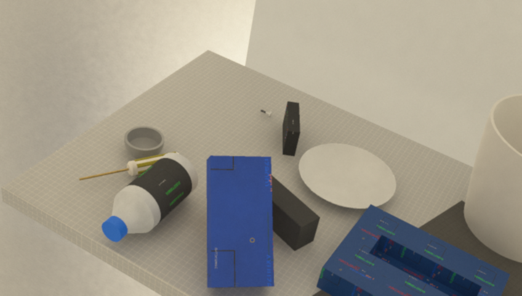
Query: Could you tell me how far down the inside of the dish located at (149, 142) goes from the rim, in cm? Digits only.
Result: 1.7
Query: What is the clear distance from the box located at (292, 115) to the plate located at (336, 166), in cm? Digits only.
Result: 1.5
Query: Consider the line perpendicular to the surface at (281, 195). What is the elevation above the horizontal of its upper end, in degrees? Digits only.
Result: 90
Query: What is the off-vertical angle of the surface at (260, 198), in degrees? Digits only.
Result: 49
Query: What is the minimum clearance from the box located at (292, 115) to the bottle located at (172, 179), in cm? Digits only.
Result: 17.7
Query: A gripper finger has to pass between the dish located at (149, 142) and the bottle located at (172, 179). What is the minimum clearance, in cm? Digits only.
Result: 4.3
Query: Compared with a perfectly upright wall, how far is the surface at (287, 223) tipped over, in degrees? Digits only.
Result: 0
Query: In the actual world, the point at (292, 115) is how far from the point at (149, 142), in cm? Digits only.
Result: 22.5
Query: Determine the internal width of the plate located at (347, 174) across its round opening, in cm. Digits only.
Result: 14.6
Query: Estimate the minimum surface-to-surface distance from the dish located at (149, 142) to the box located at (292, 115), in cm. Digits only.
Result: 18.4
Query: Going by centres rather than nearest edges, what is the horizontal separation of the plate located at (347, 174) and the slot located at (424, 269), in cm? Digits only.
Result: 21.3
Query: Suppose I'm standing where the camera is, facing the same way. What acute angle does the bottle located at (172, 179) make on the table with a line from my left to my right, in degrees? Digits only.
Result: 61
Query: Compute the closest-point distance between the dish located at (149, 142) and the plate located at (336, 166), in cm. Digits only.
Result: 20.4
